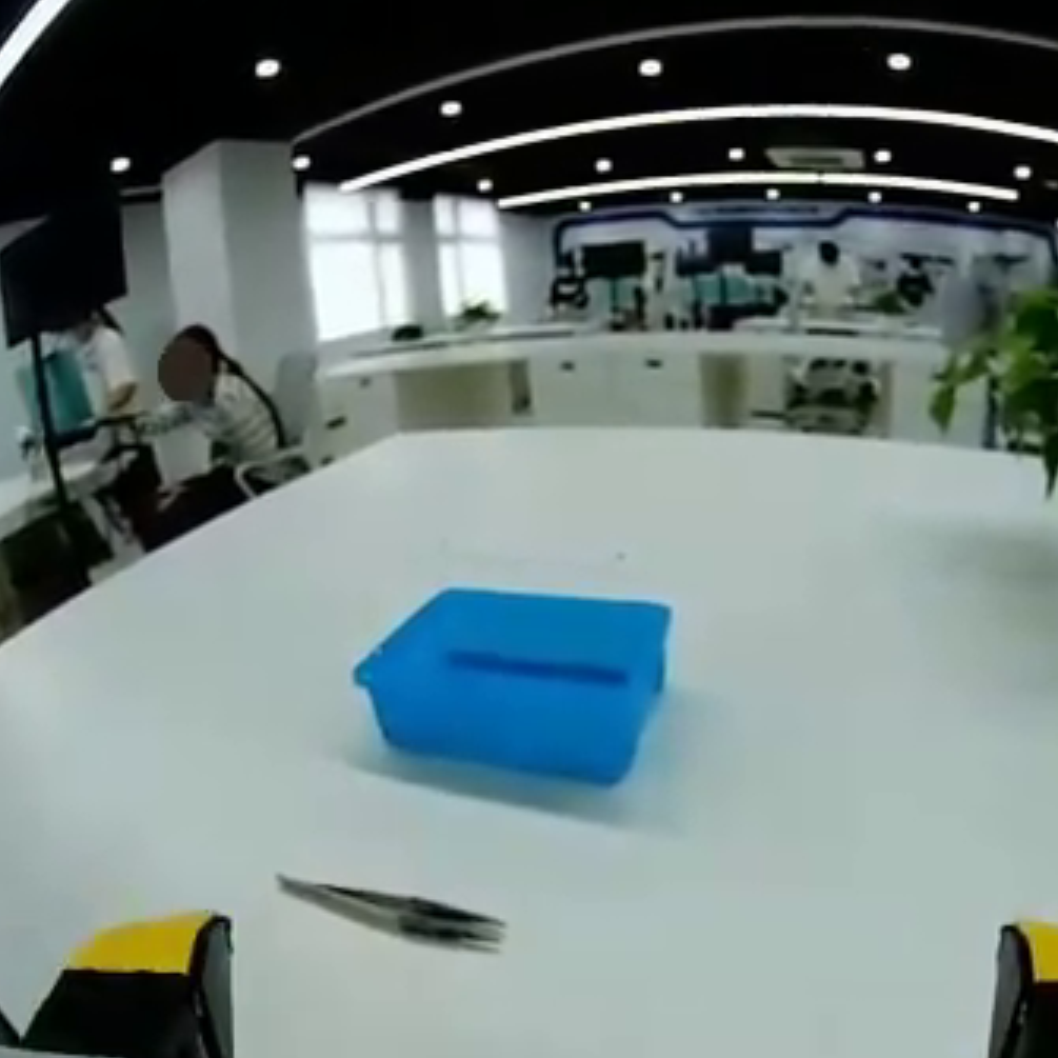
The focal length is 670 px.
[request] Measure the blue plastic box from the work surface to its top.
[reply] roughly 2.1 inches
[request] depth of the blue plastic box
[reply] roughly 17.3 inches
